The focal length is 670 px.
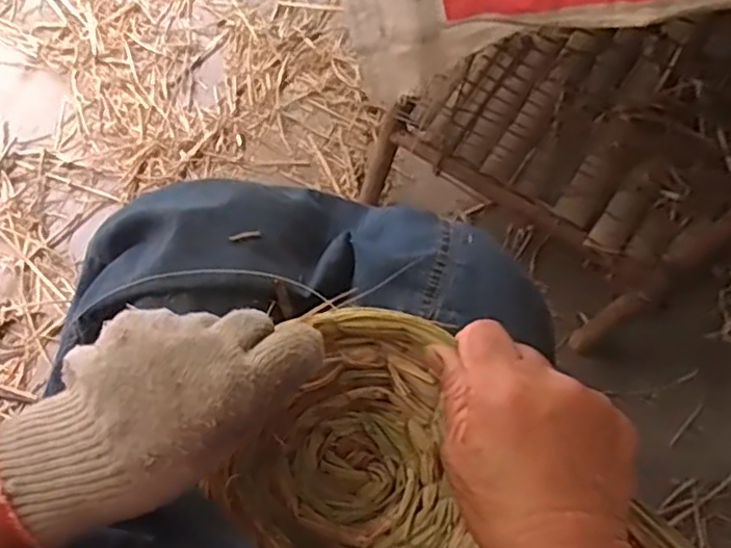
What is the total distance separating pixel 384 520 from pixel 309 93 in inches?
32.38

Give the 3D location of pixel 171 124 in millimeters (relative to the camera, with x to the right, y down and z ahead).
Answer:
(-297, -225, 995)

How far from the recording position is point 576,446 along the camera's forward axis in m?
0.298

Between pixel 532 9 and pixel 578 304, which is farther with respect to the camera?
pixel 578 304

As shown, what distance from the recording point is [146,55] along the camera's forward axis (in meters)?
1.042

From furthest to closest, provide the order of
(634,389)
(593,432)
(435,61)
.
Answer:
(634,389), (435,61), (593,432)

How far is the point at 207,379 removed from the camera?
0.265 meters

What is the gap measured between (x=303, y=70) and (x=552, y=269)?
47.5 centimetres

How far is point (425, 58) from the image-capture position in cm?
68.7

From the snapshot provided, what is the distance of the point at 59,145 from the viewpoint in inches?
37.43

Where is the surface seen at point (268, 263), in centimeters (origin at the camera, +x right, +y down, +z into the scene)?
(-6.7, -0.6, 44.6)

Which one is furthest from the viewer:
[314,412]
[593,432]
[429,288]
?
[429,288]

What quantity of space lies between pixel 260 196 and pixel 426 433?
207 millimetres

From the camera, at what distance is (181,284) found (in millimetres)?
403

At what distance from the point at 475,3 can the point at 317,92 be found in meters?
0.456

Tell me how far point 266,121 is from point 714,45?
1.882 ft

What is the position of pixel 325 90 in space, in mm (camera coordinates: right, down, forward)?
(-70, -275, 1060)

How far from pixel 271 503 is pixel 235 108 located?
78.1 centimetres

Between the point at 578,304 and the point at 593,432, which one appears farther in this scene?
the point at 578,304

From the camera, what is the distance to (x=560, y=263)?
3.264ft

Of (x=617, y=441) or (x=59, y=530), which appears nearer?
(x=59, y=530)

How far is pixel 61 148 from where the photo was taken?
0.949 m

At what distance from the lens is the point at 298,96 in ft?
3.449
